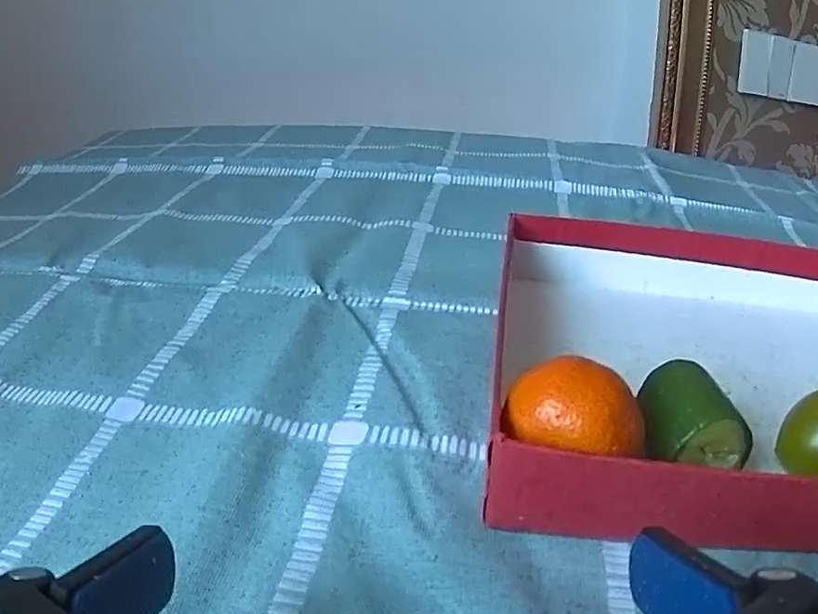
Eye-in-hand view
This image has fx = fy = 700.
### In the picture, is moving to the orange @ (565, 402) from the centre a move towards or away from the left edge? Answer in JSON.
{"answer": "away from"}

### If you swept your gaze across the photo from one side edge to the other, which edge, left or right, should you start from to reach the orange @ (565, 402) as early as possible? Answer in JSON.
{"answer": "right"}

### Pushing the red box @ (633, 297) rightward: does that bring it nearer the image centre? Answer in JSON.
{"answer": "no"}

